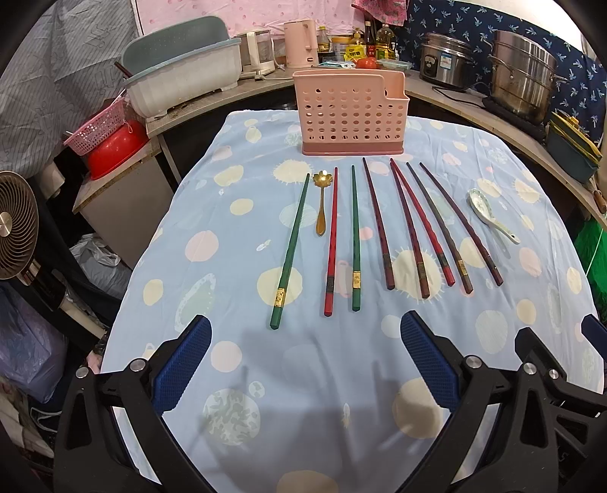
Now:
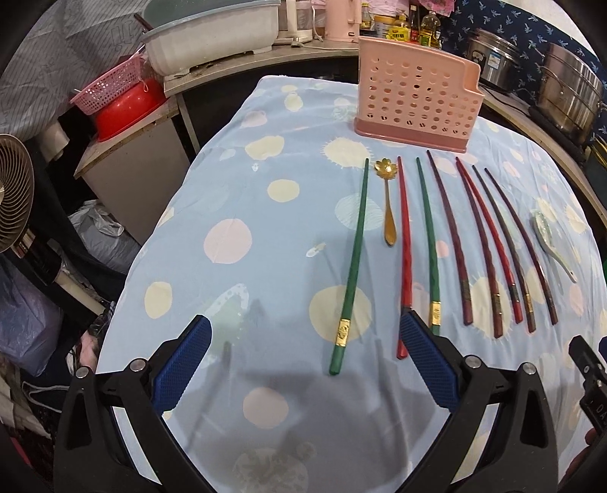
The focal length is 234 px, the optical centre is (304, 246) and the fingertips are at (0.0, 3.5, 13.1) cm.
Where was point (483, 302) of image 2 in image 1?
[407, 270]
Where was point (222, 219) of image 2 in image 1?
[197, 231]
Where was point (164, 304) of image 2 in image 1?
[157, 294]
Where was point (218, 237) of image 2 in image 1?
[195, 245]
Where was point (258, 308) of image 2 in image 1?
[222, 287]
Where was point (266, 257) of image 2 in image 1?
[228, 254]
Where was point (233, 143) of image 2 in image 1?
[205, 175]
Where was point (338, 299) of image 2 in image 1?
[277, 276]
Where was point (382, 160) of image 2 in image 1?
[319, 172]
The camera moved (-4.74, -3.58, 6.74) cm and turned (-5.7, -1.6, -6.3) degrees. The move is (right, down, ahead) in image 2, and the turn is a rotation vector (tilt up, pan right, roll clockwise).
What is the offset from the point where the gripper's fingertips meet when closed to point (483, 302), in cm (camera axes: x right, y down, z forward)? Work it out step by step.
Same point in image 1: (407, 270)
Lens distortion: too large to triangulate
Depth ≈ 15.8 cm
Right of the camera ≈ 15.9 cm
Down from the camera ≈ 5.0 cm
Offset = (right, down, depth) - fingertips = (15.9, 5.0, 15.8) - (0.0, 3.5, 13.1) = (15.9, 1.5, 2.7) cm
Between the fingers? no
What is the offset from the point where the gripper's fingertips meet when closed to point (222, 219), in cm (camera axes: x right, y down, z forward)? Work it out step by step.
Same point in image 1: (197, 231)
Lens distortion: small
Without the rotation = (197, 231) rotated by (5.7, 1.6, 6.3) degrees = (207, 196)
Shift in y = 196 - 219 = -23 px
Pixels from centre = 196 - 246 = -50 px
Depth = (focal length · move down - pixels from centre · move ahead) / shift = (234 · (-3.58) - (-50) · 6.74) / (-23) = (-837.72 - (-337)) / (-23) = -500.72 / (-23) = 21.8 cm
Right of the camera ≈ -8.0 cm
Down from the camera ≈ -2.7 cm
Offset = (right, down, depth) - fingertips = (-8.0, -2.7, 21.8) - (0.0, 3.5, 13.1) = (-8.0, -6.2, 8.7) cm
Between the fingers? no
